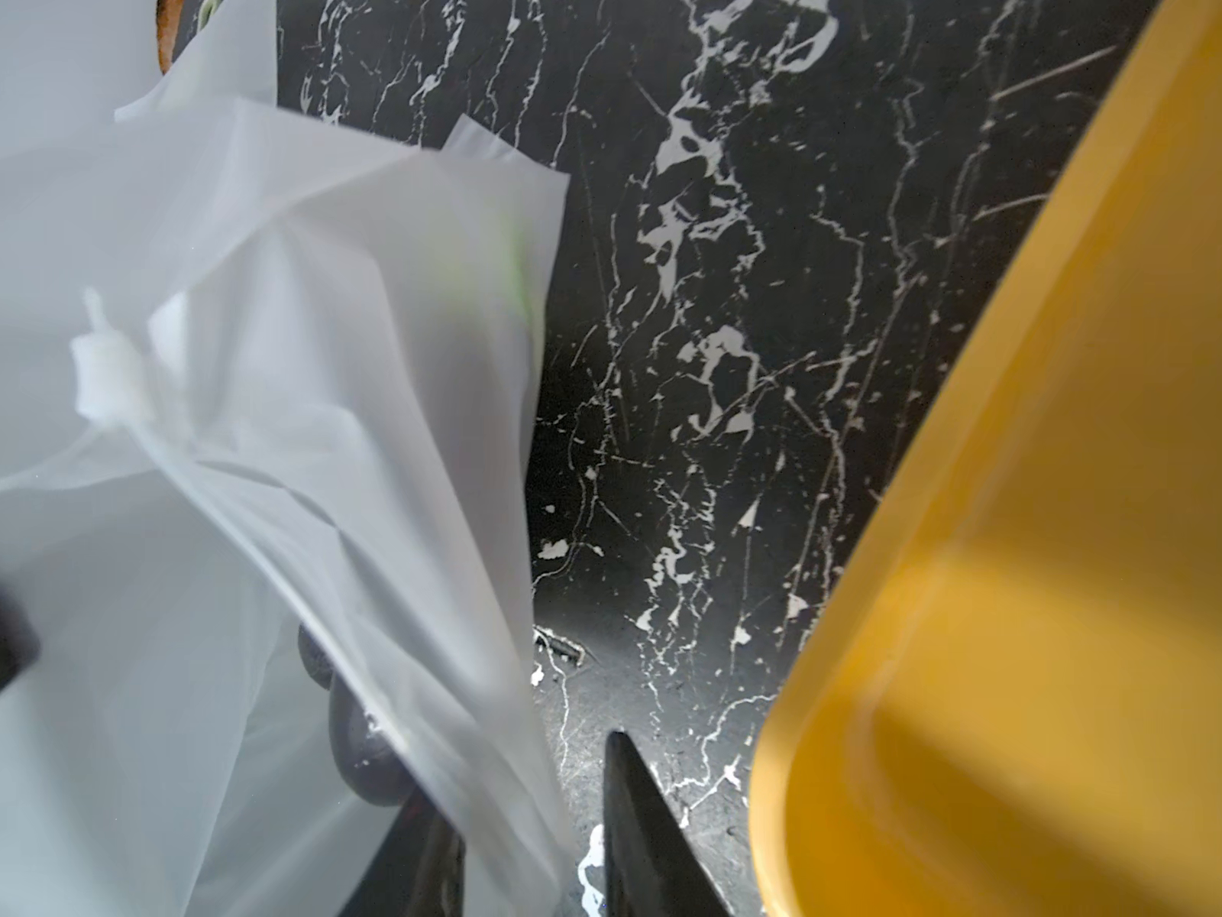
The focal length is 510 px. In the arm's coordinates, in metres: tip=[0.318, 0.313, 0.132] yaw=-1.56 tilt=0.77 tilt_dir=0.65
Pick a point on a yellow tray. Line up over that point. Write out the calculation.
Yellow tray: at (1023, 746)
Where the gripper would land: (539, 757)
Offset right in the image ≈ 0.093 m
Offset up in the image ≈ -0.016 m, ignoring height (the point only appears above the landing spot because of the viewpoint)
Image right, in the arm's axes = (cos(yaw), sin(yaw)) = (cos(-1.56), sin(-1.56)) = (0.011, -1.000)
Image up, in the arm's axes = (-sin(yaw), cos(yaw)) = (1.000, 0.011)
Move = offset right × image right + offset up × image up = 0.093 × (0.011, -1.000) + (-0.016) × (1.000, 0.011) = (-0.015, -0.093) m
Goal = tip + move = (0.318, 0.313) + (-0.015, -0.093) = (0.303, 0.220) m
Length of the move = √((-0.015)² + (-0.093)²) = 0.094 m
Lined up before moving (within 0.02 m)? 0.094 ≥ 0.02, so no
